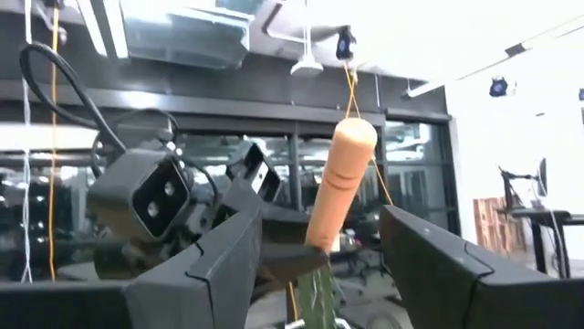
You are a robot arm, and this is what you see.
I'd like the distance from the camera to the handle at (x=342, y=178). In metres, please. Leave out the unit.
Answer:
0.127
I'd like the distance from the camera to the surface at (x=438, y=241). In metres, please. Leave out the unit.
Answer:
0.074
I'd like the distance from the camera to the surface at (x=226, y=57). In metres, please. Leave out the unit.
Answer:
3.190
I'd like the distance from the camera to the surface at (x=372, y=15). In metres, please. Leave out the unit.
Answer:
3.265
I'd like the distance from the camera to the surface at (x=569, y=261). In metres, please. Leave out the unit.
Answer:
2.689
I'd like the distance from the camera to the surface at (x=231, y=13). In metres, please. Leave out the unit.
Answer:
2.644
